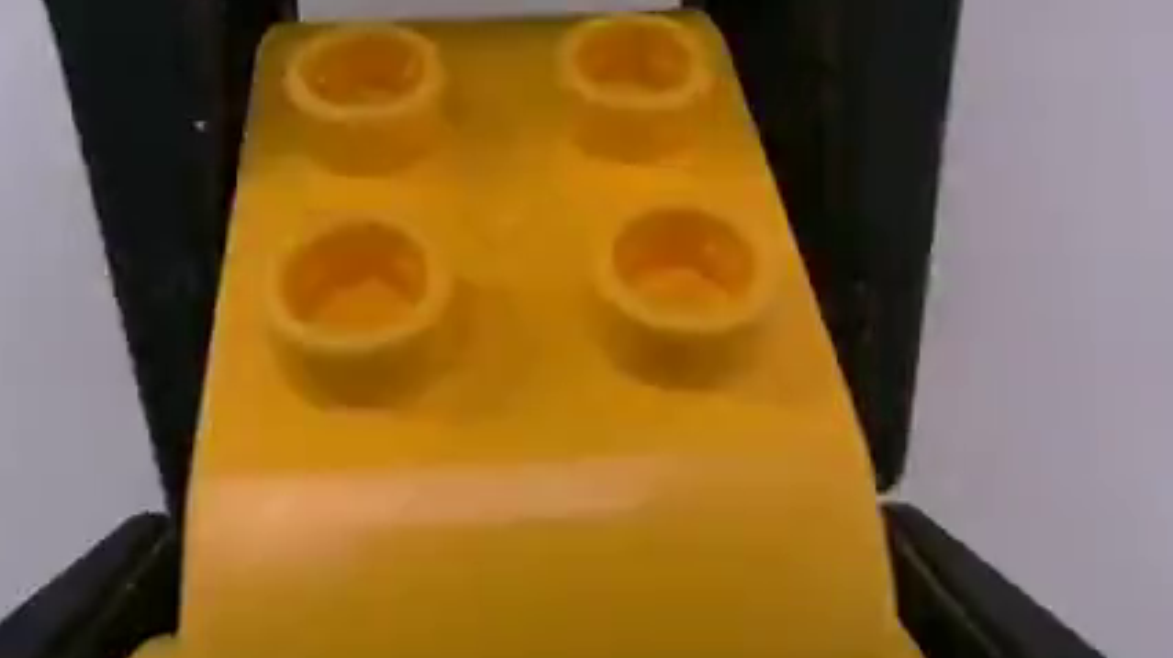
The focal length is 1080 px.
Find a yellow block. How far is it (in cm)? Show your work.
Position in the image: (538, 538)
Edges: (202, 421), (852, 421)
Apparent size = 852 − 202 = 650 px
True size ≈ 3.7 cm
Depth = focal length × true size / apparent size = 1080 × 3.7 / 650 = 6.1 cm
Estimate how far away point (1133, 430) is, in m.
0.123
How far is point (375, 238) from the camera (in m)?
0.065
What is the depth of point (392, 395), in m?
0.061
